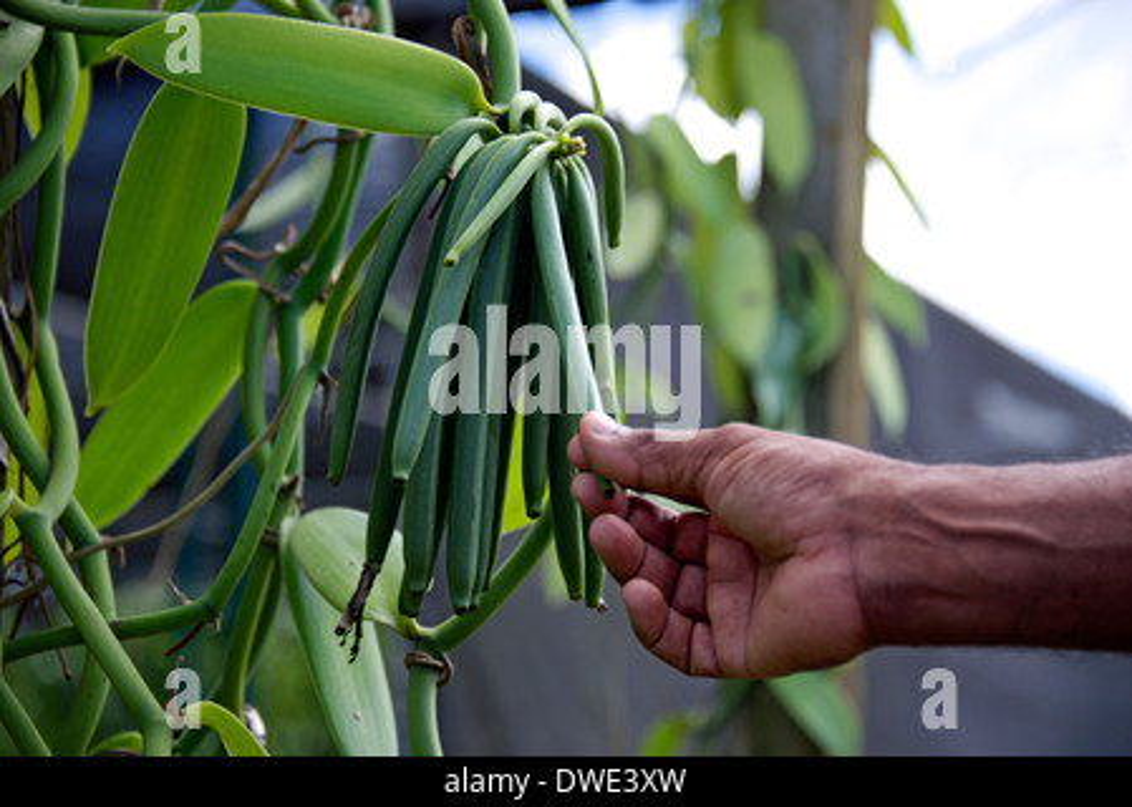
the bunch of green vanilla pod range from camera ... 67.8 centimetres.
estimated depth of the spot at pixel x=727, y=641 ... 75.9 centimetres.
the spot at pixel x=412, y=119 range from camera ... 72.5 centimetres.
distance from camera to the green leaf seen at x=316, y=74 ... 72.1 centimetres.
